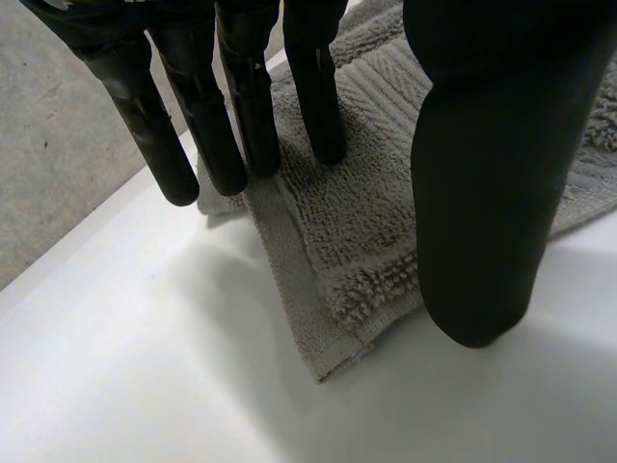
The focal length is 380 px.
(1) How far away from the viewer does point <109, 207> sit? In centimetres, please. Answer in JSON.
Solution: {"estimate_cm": 50.3}
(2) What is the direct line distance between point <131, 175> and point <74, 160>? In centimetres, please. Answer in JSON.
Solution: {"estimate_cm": 7.4}
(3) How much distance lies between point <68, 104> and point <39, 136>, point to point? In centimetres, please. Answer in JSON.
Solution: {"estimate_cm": 5.7}
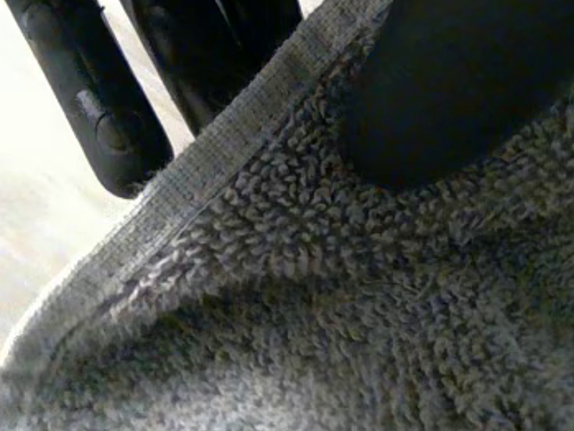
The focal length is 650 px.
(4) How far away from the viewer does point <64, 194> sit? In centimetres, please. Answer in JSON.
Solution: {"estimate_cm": 68.4}
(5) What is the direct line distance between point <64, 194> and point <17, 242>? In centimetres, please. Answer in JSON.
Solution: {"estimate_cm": 6.7}
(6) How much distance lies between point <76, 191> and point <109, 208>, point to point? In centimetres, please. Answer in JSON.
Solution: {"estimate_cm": 3.8}
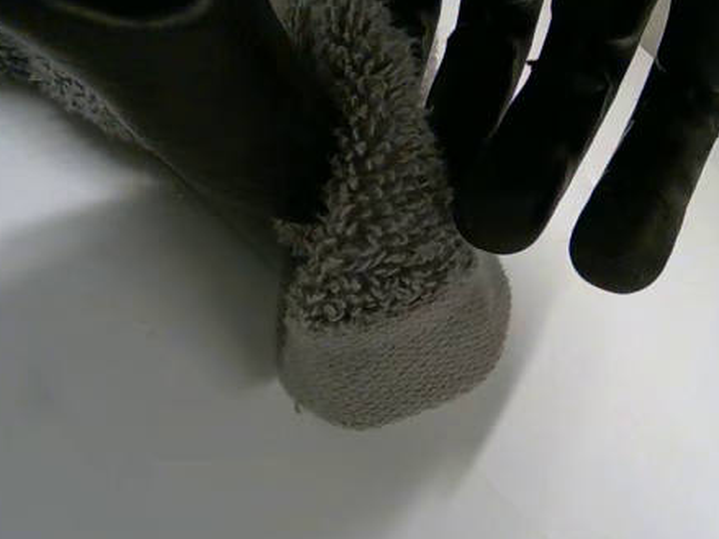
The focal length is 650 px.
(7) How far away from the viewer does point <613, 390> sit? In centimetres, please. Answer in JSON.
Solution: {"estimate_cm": 18.4}
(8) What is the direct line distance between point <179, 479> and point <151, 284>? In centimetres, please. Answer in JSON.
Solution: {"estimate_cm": 3.8}
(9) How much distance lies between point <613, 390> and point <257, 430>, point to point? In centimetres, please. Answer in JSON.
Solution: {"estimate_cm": 11.5}
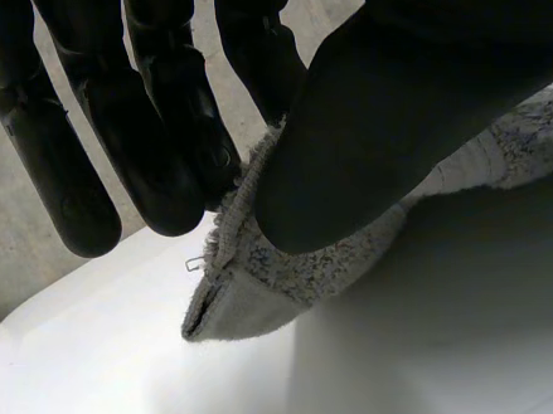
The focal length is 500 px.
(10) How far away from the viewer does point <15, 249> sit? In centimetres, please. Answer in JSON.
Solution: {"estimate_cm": 61.1}
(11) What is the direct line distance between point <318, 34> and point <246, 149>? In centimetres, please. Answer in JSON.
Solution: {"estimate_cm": 17.7}
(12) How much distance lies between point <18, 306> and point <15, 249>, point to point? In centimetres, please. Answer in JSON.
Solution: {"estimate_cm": 7.6}
